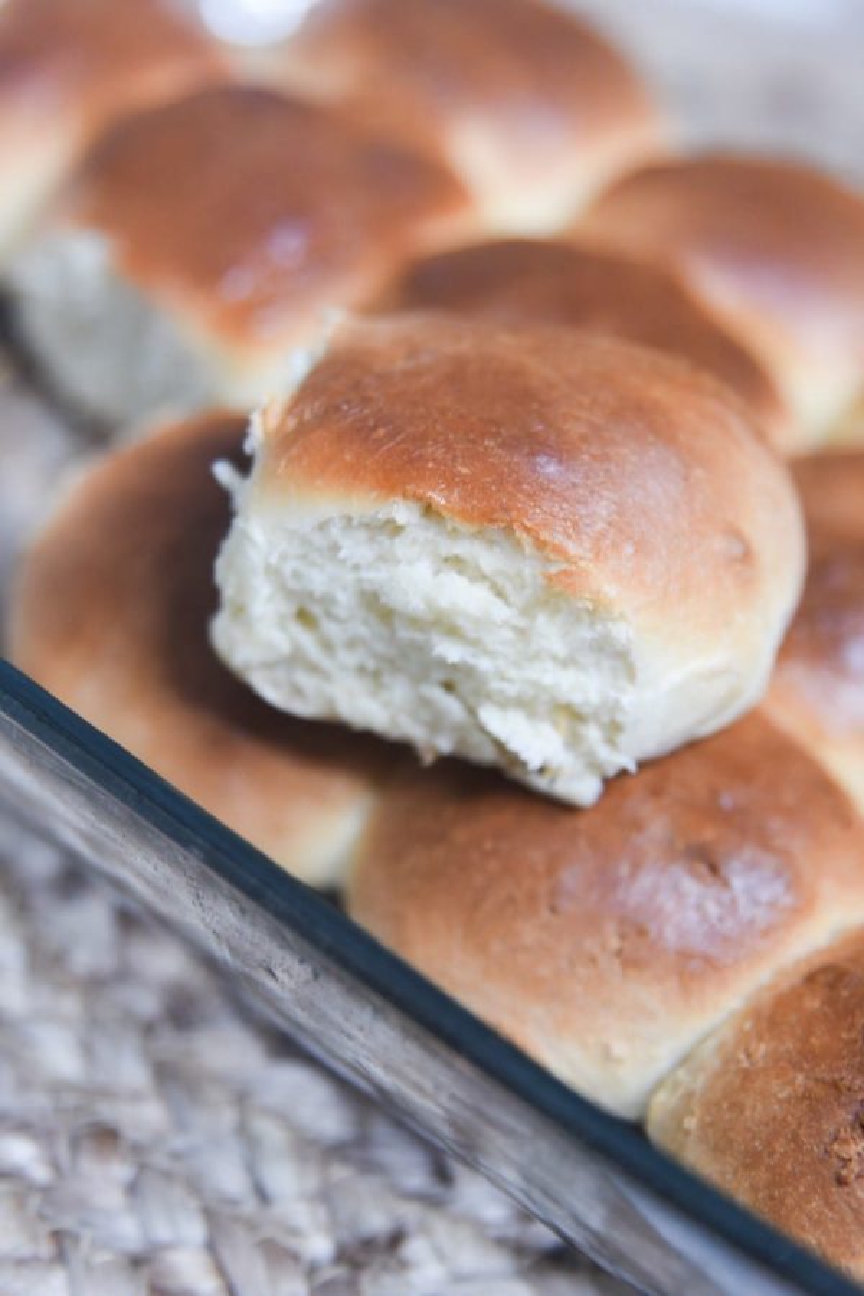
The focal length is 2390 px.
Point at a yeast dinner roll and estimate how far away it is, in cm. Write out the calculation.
Location: (510, 547)
Edge pixels: (238, 522), (799, 578)
Size in pixels = √((799 − 238)² + (578 − 522)²) = 564 px
Real size ≈ 6.7 cm
Distance from the camera = focal length × real size / size in pixels = 2390 × 6.7 / 564 = 28.4 cm
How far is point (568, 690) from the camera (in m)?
0.28
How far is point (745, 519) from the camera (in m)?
0.29
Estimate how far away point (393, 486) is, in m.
0.28
